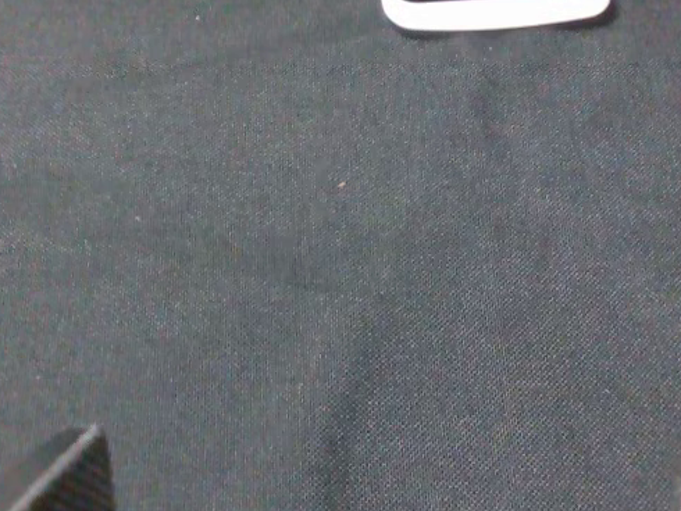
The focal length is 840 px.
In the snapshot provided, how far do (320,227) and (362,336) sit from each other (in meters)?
0.062

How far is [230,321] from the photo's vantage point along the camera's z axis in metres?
0.377

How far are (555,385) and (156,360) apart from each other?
173 millimetres

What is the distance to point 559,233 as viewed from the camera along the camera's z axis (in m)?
0.402

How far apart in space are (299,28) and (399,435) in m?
0.236

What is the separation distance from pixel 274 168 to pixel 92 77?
111mm

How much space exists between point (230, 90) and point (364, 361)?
0.550 ft

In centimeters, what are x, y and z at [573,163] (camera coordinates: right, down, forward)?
(11.7, -4.7, 42.3)

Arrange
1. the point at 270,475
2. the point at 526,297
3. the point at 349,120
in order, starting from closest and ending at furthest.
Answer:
the point at 270,475 < the point at 526,297 < the point at 349,120

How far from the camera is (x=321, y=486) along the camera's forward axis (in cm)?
33.8

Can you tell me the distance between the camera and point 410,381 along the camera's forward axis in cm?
36.2

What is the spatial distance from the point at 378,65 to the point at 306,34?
1.76 inches

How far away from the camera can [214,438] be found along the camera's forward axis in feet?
1.144

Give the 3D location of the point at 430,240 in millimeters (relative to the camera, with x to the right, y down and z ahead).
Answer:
(43, -7, 400)

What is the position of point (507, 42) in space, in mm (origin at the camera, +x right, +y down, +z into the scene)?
(91, -116, 462)

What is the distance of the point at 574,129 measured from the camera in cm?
43.4

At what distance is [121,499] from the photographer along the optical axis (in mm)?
335

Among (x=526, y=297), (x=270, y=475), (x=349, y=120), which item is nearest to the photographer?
(x=270, y=475)

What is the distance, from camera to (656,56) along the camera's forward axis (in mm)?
460

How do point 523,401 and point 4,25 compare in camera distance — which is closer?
point 523,401

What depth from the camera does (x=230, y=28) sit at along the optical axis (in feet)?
1.528

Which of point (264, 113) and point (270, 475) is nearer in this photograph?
point (270, 475)

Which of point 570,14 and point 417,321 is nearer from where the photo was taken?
point 417,321
